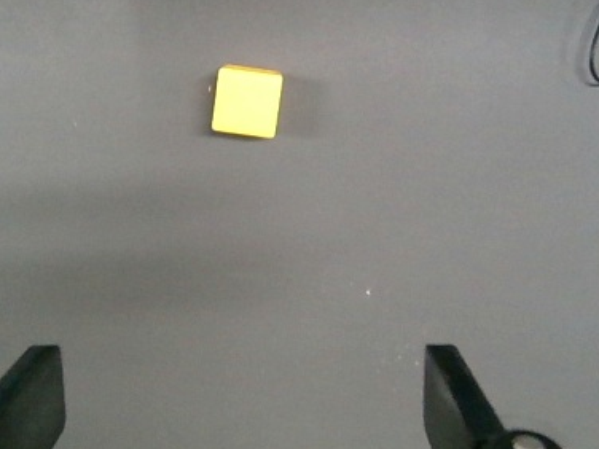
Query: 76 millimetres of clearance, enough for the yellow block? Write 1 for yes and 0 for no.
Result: 1
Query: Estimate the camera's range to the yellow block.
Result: 486 millimetres
